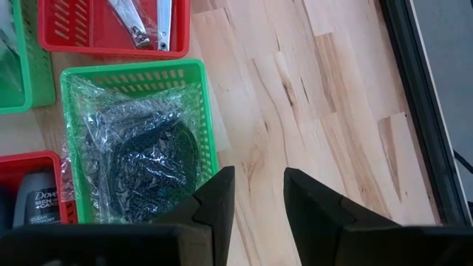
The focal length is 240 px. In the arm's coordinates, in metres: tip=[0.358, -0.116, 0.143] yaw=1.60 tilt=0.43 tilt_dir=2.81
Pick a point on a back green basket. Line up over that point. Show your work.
Back green basket: pixel (208, 117)
Where the gripper would land: (223, 156)
Error right in the image ≈ -0.019 m
Error up in the image ≈ 0.036 m
Image right, in the arm's axes = (cos(yaw), sin(yaw)) = (cos(1.60), sin(1.60)) = (-0.029, 1.000)
Image up, in the arm's axes = (-sin(yaw), cos(yaw)) = (-1.000, -0.029)
Move = error right × image right + error up × image up = -0.019 × (-0.029, 1.000) + 0.036 × (-1.000, -0.029) = (-0.035, -0.020) m
Target = tip + move = (0.358, -0.116) + (-0.035, -0.020) = (0.323, -0.136) m
Length of the move = √((-0.035)² + (-0.020)²) = 0.040 m
Lined up already (within 0.02 m)? 0.040 ≥ 0.02, so no
